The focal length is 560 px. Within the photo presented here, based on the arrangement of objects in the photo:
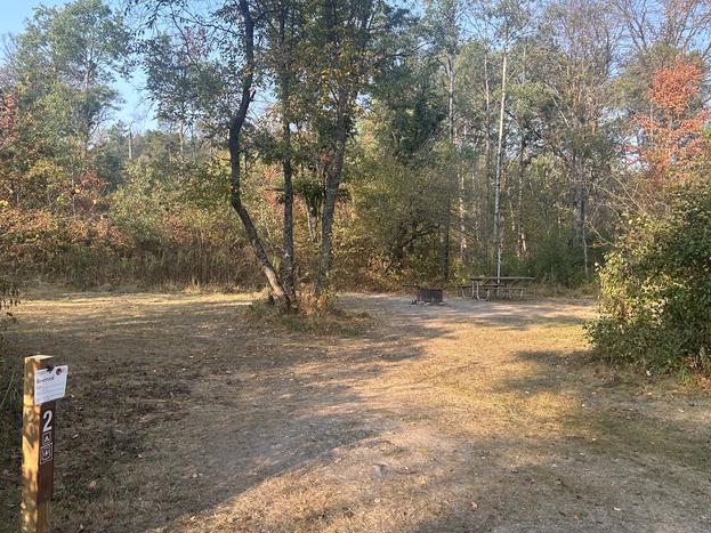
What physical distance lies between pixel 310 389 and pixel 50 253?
18.5 ft

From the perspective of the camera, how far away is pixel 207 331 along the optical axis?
10037mm

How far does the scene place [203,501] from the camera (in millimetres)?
3432

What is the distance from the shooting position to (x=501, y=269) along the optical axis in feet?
69.5

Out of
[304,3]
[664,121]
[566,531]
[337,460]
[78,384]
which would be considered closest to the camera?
[566,531]

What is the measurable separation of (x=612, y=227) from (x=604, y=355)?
13.4 meters

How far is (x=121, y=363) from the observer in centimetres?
719

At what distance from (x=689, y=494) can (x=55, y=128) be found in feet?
111

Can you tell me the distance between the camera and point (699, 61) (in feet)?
51.9

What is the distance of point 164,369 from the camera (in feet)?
23.1

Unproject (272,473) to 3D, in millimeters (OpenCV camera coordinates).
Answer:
(-571, 1416, 3824)

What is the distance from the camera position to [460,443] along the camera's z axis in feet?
14.5

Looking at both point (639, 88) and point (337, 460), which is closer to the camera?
point (337, 460)

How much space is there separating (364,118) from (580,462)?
322 inches

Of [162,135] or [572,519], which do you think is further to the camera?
[162,135]

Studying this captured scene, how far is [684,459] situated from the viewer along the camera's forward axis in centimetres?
423

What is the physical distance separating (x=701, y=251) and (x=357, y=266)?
1413 centimetres

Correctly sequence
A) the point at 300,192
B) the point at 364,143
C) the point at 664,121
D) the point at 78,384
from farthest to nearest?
the point at 364,143 → the point at 664,121 → the point at 300,192 → the point at 78,384

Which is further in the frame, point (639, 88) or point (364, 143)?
point (364, 143)

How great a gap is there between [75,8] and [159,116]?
33.3 meters

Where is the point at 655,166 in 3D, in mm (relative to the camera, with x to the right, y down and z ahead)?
(9027, -3017, 16938)

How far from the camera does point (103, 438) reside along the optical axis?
4464 mm

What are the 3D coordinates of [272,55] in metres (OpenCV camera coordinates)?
(-1.47, -3.72, 9.91)
